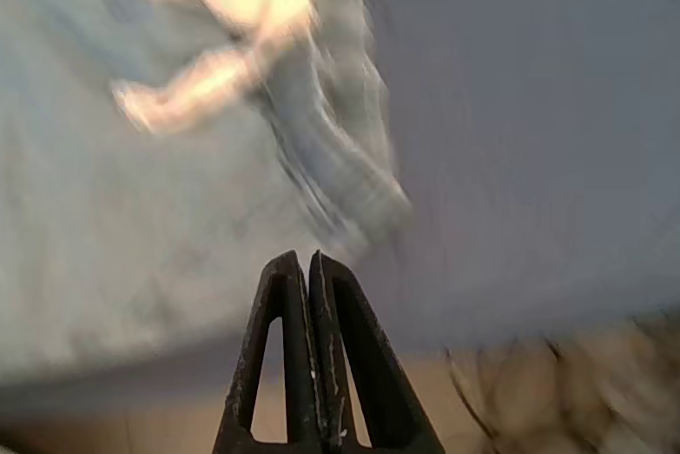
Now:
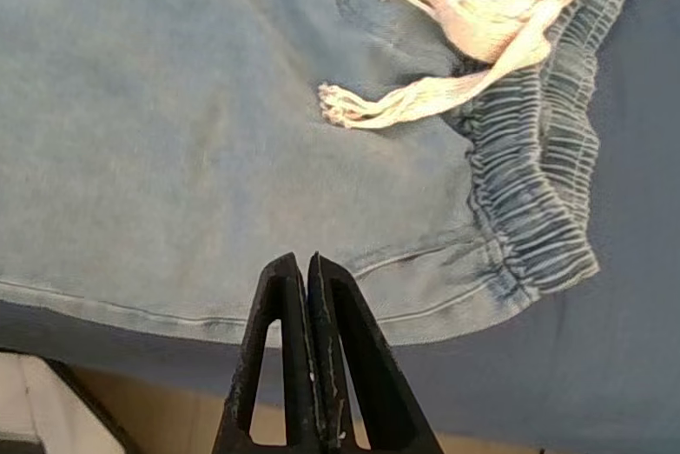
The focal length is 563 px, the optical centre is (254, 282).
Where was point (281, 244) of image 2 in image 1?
[118, 250]
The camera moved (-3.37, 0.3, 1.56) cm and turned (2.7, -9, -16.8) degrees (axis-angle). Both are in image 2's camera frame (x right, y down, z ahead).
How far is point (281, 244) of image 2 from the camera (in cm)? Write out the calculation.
Match in image 1: (118, 250)
Lens distortion: small
Corrected for the turn = (118, 250) rotated by (-2.7, 9, 16.8) degrees = (219, 252)
Shift in x = 219 - 281 = -62 px
Pixels from centre = 219 - 254 = -35 px
Depth = (focal length * move right - pixels from centre * move ahead) / shift = (563 * (-3.37) - (-35) * 1.56) / (-62) = (-1897.31 - (-54.6)) / (-62) = -1842.71 / (-62) = 29.7 cm
